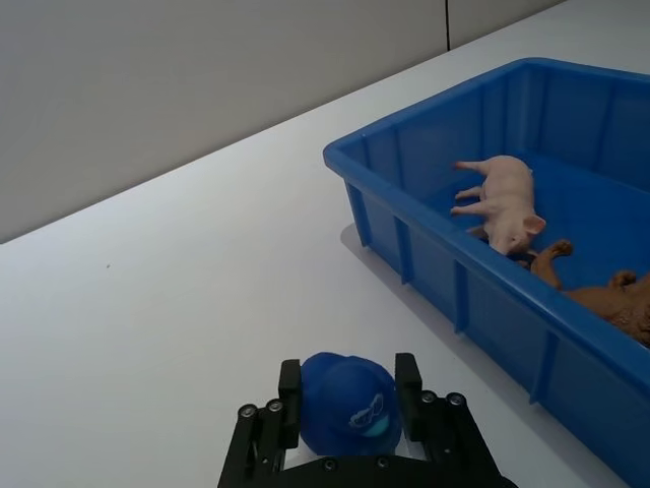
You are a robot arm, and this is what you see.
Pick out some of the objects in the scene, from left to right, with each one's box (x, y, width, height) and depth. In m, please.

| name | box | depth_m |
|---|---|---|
| blue plastic bin | [324, 59, 326, 428] | 0.260 |
| pink toy pig | [451, 156, 94, 99] | 0.214 |
| brown toy lion | [530, 240, 120, 108] | 0.154 |

